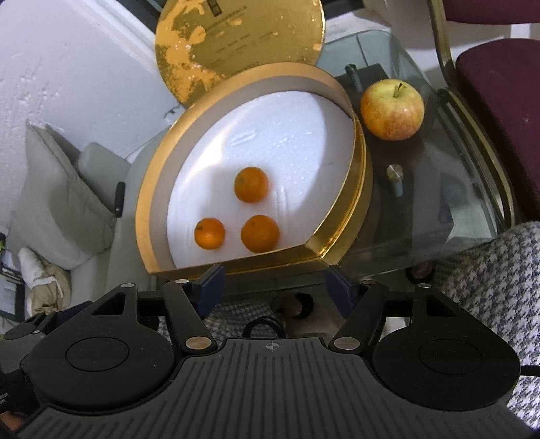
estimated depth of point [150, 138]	0.68 m
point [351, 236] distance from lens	0.27 m
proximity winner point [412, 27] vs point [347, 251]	point [347, 251]
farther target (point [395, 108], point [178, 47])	point [178, 47]
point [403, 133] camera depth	0.26 m
